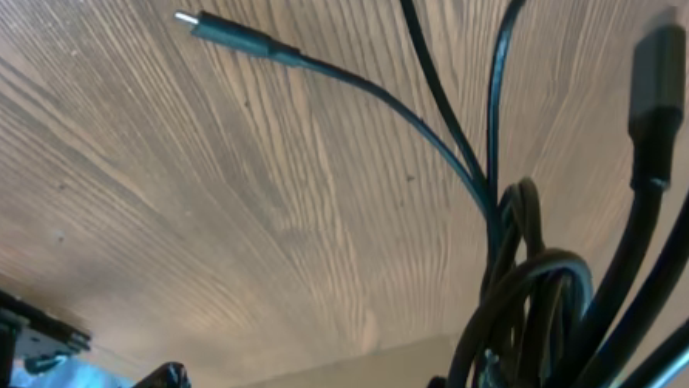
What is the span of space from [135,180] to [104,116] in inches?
3.00

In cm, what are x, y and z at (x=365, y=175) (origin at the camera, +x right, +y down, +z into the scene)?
(2.0, -1.8, 49.1)

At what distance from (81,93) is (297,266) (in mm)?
341

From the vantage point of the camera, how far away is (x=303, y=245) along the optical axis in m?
0.575

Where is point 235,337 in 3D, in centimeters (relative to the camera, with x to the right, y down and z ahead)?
(-16.9, 22.3, 77.1)

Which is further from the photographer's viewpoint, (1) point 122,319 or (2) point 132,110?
(1) point 122,319

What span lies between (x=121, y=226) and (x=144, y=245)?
0.040m

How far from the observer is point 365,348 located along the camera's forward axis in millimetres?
962

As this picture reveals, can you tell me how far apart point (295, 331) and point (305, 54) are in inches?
21.97

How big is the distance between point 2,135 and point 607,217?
0.700m

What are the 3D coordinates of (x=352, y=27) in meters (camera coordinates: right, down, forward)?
(0.006, -0.113, 0.344)

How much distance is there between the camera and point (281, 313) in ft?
2.387

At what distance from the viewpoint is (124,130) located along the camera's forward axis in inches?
14.76

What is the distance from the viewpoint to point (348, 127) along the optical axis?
1.402 ft

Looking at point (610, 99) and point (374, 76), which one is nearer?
point (374, 76)

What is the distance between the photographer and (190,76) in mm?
348

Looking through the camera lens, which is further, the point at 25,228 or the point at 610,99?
the point at 610,99

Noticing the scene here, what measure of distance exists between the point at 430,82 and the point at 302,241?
0.258 metres

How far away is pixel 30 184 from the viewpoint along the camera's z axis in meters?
0.401

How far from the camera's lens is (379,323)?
0.856m

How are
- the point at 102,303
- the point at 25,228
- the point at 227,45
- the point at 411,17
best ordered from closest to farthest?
1. the point at 227,45
2. the point at 411,17
3. the point at 25,228
4. the point at 102,303

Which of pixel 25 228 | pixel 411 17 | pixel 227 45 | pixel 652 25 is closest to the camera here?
pixel 227 45

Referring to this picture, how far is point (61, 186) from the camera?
0.409 m
